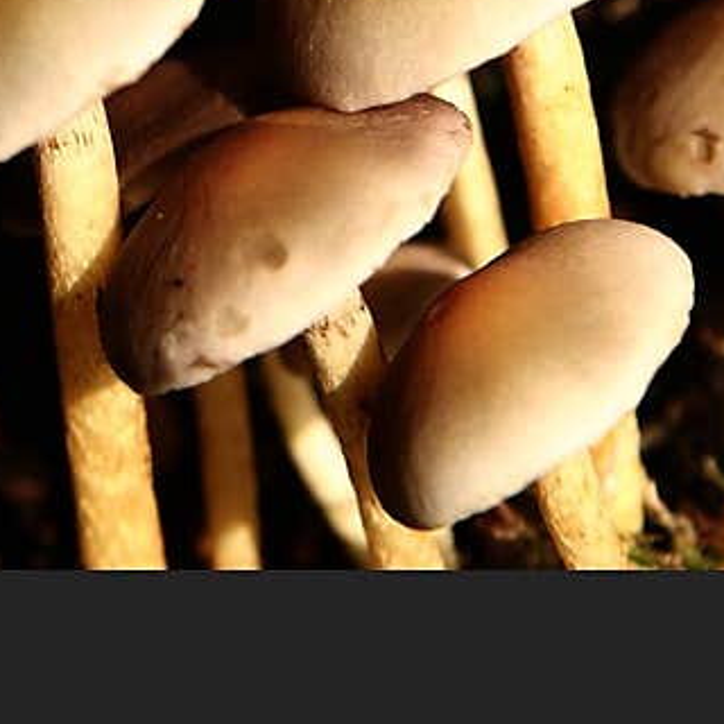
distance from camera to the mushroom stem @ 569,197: 27 centimeters
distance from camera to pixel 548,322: 23 centimeters
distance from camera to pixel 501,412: 23 centimeters
